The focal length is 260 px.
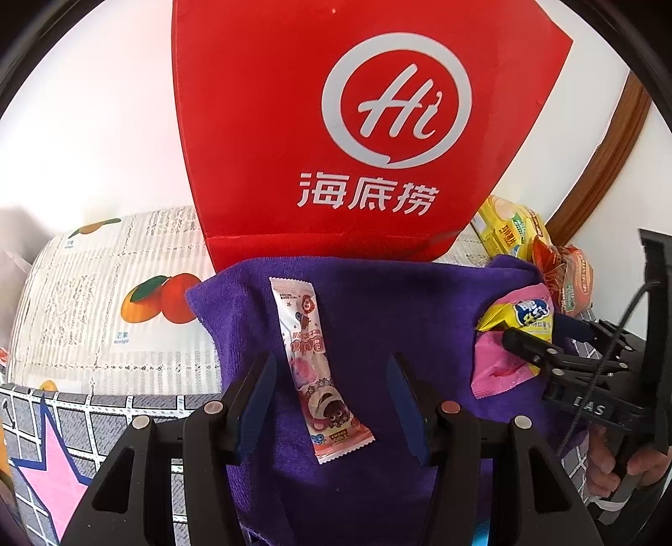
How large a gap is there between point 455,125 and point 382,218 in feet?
0.283

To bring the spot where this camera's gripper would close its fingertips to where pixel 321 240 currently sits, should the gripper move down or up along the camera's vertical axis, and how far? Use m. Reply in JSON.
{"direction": "up", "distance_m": 0.073}

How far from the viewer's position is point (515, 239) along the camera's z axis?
0.260 m

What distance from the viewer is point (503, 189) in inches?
13.33

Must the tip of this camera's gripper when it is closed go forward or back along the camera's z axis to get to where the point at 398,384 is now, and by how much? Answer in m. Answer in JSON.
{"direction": "back", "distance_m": 0.032}

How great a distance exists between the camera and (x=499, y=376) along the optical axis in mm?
183

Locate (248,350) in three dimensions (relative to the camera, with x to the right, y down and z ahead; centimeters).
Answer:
(-5.0, 3.5, 14.8)

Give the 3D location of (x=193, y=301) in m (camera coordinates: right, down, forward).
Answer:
(-0.094, 0.006, 0.159)

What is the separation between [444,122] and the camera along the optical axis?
112mm

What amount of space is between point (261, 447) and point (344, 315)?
0.369 feet

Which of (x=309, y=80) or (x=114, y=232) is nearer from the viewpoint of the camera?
(x=309, y=80)

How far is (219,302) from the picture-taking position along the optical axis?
15.7 cm

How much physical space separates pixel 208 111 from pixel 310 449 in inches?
7.89

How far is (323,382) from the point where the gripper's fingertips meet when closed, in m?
0.026

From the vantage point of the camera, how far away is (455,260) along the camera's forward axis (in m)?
0.281

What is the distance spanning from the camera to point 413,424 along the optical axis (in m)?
0.078

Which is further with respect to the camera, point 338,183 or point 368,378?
point 368,378

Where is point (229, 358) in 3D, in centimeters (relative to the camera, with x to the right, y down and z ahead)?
(-6.0, 3.9, 14.0)

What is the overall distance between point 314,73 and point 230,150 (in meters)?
0.059

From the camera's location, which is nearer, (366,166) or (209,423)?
(209,423)

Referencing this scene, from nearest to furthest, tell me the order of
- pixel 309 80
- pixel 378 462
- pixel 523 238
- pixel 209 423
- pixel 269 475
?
pixel 209 423 → pixel 309 80 → pixel 269 475 → pixel 378 462 → pixel 523 238

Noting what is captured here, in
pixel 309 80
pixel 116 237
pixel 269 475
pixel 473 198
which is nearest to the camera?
pixel 309 80

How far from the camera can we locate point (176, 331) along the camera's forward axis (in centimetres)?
17.4

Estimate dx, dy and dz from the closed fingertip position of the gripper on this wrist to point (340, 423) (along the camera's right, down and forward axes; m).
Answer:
(0.006, 0.046, 0.013)

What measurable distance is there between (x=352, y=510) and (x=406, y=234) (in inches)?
8.20

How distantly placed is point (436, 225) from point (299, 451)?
0.648ft

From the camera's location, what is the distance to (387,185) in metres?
0.153
